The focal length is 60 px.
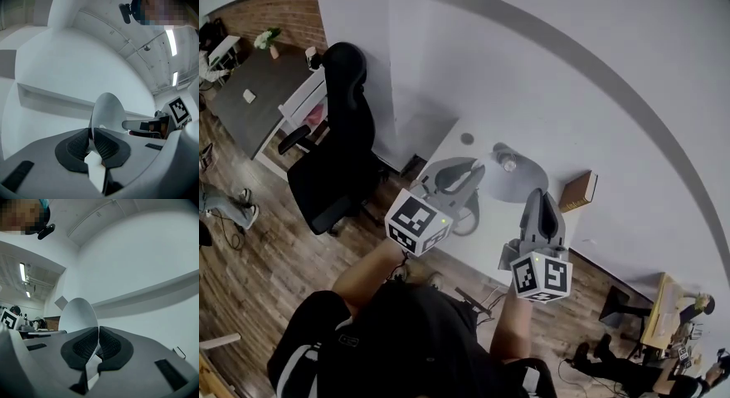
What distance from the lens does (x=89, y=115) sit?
613mm

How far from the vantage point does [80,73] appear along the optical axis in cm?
49.7

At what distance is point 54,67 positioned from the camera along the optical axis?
36.1 centimetres

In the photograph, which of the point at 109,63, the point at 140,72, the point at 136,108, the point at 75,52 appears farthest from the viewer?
the point at 140,72

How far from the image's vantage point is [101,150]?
0.265ft

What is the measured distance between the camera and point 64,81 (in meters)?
0.390

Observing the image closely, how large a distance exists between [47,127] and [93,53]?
1.043m

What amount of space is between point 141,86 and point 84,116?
205.2 centimetres

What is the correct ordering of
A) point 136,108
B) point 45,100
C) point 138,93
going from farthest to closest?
point 138,93
point 136,108
point 45,100

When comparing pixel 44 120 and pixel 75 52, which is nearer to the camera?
pixel 44 120

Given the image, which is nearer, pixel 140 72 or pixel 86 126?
pixel 86 126

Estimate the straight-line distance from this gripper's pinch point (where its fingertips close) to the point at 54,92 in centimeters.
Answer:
38.8

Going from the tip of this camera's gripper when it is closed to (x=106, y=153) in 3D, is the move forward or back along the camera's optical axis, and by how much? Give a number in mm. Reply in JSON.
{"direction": "back", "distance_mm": 39}

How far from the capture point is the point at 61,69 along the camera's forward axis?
0.394 metres

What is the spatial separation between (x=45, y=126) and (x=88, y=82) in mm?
536

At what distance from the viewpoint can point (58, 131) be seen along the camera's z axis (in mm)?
394

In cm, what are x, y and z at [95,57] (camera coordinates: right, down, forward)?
(-3.6, -57.4, 71.5)

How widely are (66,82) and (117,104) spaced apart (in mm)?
410

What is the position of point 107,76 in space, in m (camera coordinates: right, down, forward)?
(0.112, -0.298, 0.735)

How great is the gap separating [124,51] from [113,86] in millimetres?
1414

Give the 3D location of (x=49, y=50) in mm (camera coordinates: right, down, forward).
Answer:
(-476, -497, 352)

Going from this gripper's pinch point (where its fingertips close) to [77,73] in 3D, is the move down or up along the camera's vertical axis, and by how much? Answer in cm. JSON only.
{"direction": "up", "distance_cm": 29.5}

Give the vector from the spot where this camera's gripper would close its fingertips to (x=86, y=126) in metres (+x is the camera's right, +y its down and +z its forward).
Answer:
(-0.120, 0.229, 0.448)

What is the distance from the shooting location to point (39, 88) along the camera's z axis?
0.272 m

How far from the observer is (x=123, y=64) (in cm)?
126.4

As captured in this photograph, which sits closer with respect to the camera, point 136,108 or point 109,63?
point 109,63

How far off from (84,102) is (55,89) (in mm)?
257
